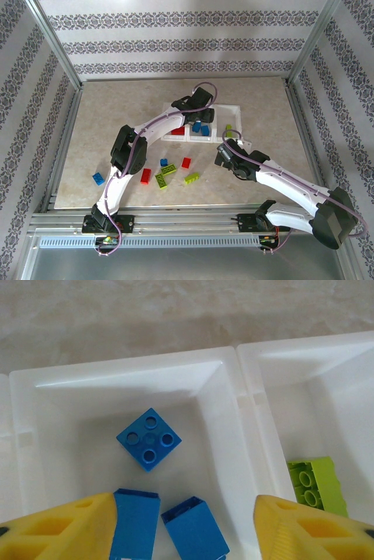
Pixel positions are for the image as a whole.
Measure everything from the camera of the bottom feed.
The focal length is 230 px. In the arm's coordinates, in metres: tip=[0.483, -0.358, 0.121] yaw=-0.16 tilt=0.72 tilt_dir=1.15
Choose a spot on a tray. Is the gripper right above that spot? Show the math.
Tray: at (248, 449)
Spot straight below the gripper: (158, 492)
Error right in the picture ≈ 0.039 m
Error up in the picture ≈ 0.027 m
Picture right, in the arm's axes = (cos(yaw), sin(yaw)) = (cos(-0.16), sin(-0.16)) = (0.987, -0.159)
Picture up, in the arm's axes = (-sin(yaw), cos(yaw)) = (0.159, 0.987)
Move = error right · picture right + error up · picture up = 0.039 · (0.987, -0.159) + 0.027 · (0.159, 0.987) = (0.043, 0.020) m
New position = tip + move = (0.483, -0.358) + (0.043, 0.020) = (0.526, -0.338) m
Distance to move = √(0.043² + 0.020²) = 0.047 m
Lined up (within 0.02 m)? 0.047 ≥ 0.02, so no
